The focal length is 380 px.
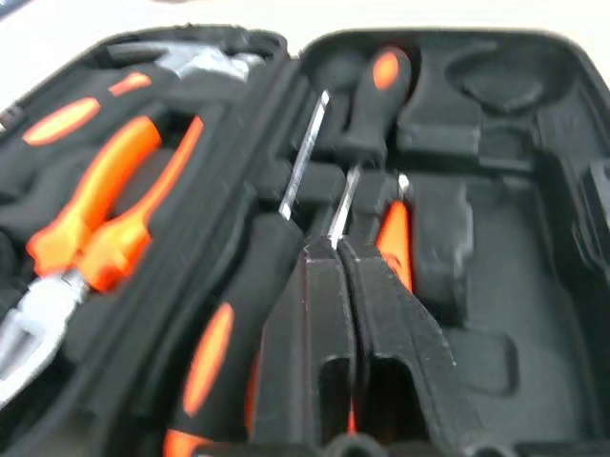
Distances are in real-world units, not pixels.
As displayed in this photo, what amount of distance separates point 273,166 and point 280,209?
0.022 metres

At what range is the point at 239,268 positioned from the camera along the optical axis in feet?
0.394

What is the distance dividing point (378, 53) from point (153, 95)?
11.6 centimetres

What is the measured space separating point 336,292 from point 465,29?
0.183 m

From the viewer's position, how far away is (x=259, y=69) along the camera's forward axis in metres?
0.189

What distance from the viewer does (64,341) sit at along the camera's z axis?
10.8 cm

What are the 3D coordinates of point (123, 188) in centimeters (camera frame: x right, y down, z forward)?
(-7.1, -1.7, 14.9)

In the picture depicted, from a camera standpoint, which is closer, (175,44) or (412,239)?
(412,239)

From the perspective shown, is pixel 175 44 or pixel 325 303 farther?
pixel 175 44

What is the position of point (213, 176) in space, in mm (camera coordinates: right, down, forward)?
(-33, -20, 140)

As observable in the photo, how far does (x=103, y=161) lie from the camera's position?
0.149m

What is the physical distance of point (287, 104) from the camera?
17.2cm

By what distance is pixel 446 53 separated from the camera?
0.186 meters

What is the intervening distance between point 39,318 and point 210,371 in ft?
0.193

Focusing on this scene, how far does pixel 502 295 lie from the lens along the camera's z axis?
11.9 centimetres

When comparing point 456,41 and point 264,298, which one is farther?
point 456,41

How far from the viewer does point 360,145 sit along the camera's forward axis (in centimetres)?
15.0

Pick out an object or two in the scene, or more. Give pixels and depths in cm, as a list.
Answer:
- thin orange tester screwdriver (393,238): 11.9 cm
